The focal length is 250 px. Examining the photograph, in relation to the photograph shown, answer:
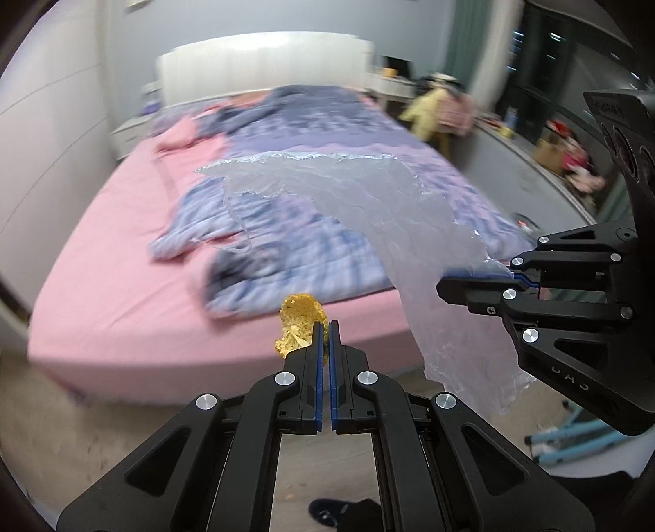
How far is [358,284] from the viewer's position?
1.778 ft

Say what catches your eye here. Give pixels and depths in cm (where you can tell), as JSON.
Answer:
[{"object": "pink sheet", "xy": [123, 287], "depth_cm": 48.8}, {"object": "crumpled yellow-orange scrap", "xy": [301, 323]}]

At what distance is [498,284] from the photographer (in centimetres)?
10.3

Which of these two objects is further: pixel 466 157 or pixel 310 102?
pixel 466 157

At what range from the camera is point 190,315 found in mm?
463

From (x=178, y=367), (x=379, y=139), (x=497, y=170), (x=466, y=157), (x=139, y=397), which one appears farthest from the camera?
(x=466, y=157)

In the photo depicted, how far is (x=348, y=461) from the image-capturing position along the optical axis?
672 mm

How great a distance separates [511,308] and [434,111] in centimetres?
188.5

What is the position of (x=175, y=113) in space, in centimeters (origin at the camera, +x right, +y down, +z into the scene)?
(-105.1, -108.9, 130.0)

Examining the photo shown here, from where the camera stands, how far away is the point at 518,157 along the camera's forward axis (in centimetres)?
140.5

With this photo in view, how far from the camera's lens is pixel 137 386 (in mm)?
454

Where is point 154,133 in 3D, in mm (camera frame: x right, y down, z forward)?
(-1158, -922, 1250)

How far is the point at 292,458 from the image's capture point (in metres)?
0.668

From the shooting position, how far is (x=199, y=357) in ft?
1.447

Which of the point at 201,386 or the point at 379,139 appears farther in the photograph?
the point at 379,139

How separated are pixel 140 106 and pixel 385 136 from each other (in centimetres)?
204.9

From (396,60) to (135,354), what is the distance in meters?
2.653

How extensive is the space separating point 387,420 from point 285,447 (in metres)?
0.856
